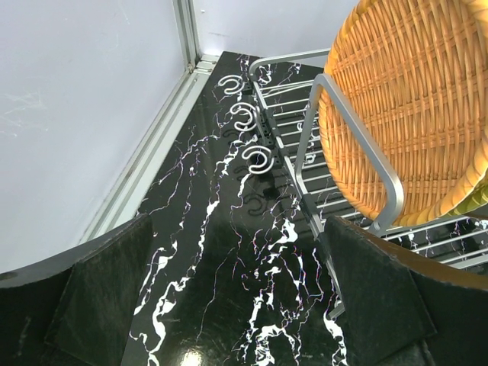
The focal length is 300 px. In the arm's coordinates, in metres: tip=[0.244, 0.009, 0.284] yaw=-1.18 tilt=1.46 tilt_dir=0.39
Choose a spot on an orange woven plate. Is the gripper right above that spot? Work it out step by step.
Orange woven plate: pixel (407, 60)
Where the gripper would land: (244, 322)
Offset right in the image ≈ 0.115 m
Offset up in the image ≈ 0.122 m
Image right, in the arm's axes = (cos(yaw), sin(yaw)) = (cos(-1.18), sin(-1.18)) = (0.381, -0.925)
Image up, in the arm's axes = (-sin(yaw), cos(yaw)) = (0.925, 0.381)
Move = offset right × image right + offset up × image up = 0.115 × (0.381, -0.925) + 0.122 × (0.925, 0.381) = (0.157, -0.060) m
New position = tip + move = (0.244, 0.009) + (0.157, -0.060) = (0.401, -0.051) m
Distance to move = √(0.157² + (-0.060)²) = 0.168 m
Lined up (within 0.02 m)? 0.168 ≥ 0.02, so no
